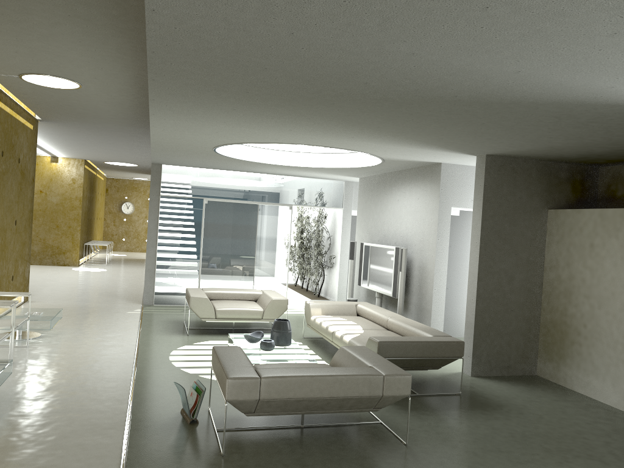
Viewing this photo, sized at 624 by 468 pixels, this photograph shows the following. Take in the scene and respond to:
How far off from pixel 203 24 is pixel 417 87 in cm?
159

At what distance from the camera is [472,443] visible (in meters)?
4.44

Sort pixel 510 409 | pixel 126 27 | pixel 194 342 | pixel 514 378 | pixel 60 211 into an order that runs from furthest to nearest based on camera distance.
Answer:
pixel 60 211 → pixel 194 342 → pixel 514 378 → pixel 510 409 → pixel 126 27

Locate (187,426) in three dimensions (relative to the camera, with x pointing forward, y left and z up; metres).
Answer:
(4.42, 1.02, -1.57)

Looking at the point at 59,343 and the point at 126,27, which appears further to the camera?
the point at 59,343

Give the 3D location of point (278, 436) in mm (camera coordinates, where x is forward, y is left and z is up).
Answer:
(4331, 266, -1624)

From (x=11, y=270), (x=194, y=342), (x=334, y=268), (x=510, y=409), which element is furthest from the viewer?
(x=334, y=268)

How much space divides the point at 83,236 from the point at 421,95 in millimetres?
15797

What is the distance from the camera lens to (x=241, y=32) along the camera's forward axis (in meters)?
2.86

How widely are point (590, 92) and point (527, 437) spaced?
2.90 metres

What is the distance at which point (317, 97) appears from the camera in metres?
4.19

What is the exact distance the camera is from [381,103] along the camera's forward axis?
4.25m

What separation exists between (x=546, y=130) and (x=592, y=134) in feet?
1.42

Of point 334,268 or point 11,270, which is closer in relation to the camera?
point 11,270

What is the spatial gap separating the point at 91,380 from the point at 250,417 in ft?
6.08

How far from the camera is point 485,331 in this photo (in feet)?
21.7

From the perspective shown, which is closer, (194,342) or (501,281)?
(501,281)

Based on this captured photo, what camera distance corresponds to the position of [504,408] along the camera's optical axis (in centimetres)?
541

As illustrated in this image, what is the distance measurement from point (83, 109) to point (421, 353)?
641 cm

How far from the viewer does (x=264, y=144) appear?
8.79m

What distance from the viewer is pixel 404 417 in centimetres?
497

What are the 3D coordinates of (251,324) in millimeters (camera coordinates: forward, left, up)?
(9014, 1011, -1509)

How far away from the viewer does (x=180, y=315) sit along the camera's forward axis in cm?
938
